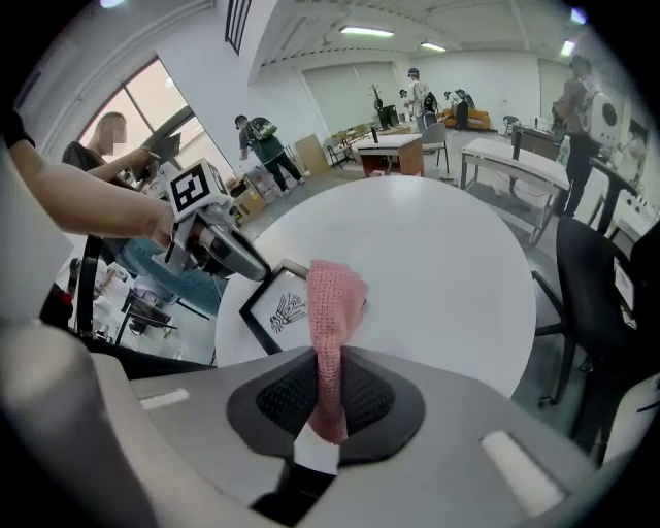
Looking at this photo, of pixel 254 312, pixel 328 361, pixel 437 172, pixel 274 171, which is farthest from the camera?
pixel 274 171

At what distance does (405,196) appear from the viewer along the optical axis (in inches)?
9.94

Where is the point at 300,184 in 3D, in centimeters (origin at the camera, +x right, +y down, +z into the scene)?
(-58.4, -171.2, 292.7)

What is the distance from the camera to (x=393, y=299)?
0.16m

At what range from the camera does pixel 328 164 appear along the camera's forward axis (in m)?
3.67

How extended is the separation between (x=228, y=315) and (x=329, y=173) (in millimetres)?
3473

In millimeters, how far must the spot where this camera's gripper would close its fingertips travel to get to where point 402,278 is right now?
116

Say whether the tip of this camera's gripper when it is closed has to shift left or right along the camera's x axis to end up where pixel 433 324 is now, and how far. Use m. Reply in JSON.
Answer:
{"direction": "right", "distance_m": 0.106}

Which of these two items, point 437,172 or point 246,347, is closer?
point 246,347

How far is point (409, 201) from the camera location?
24.0 centimetres

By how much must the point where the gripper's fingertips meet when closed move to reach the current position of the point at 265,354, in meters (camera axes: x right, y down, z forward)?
(-0.073, 0.056, 0.067)

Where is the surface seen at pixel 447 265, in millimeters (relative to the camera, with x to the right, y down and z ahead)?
(134, -2, 153)

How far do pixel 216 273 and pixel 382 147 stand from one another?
1740 millimetres

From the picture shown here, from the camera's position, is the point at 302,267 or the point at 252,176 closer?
the point at 302,267

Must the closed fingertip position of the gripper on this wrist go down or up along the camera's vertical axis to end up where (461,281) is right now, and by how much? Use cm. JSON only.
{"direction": "up", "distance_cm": 3.9}

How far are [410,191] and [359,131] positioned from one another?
4.84 meters

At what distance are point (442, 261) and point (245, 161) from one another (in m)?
4.02

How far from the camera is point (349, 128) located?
3.40 meters

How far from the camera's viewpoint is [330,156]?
344.4cm

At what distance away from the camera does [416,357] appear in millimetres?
116

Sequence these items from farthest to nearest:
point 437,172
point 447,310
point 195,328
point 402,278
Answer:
point 437,172
point 195,328
point 402,278
point 447,310

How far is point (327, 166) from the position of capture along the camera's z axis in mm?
3690

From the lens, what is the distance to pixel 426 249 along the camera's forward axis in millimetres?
176

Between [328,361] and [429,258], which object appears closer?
[328,361]

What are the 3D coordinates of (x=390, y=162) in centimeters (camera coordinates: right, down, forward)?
(71.9, -123.9, 155.5)

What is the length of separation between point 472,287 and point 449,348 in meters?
0.07

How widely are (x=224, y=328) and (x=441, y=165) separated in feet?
11.28
